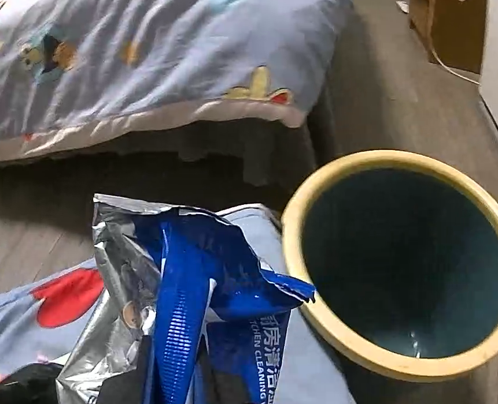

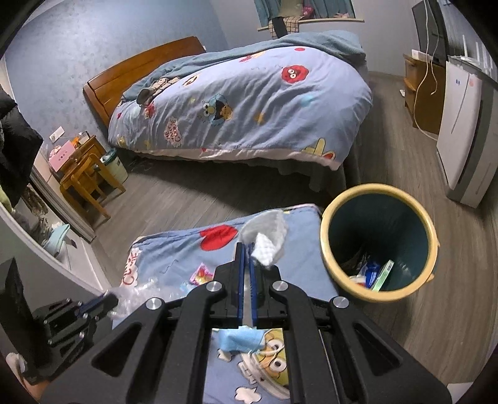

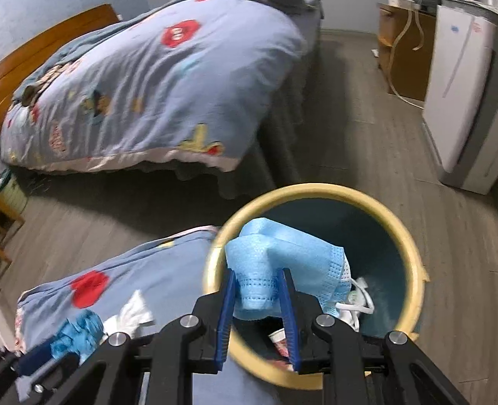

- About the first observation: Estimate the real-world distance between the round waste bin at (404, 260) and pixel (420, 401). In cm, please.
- 21.2 cm.
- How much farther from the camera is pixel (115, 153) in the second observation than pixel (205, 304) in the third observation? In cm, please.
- 118.9 cm.
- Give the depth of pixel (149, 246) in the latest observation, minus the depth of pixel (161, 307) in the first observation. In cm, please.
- 22.7 cm.
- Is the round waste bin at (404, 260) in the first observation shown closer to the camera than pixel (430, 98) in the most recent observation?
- Yes.
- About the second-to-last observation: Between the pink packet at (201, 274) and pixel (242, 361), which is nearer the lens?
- Pixel (242, 361).
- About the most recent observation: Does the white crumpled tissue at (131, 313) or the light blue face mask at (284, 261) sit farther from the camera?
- The white crumpled tissue.
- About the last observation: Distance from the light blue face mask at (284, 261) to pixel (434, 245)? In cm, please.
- 58.8 cm.
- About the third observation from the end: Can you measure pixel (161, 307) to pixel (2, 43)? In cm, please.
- 73.1 cm.
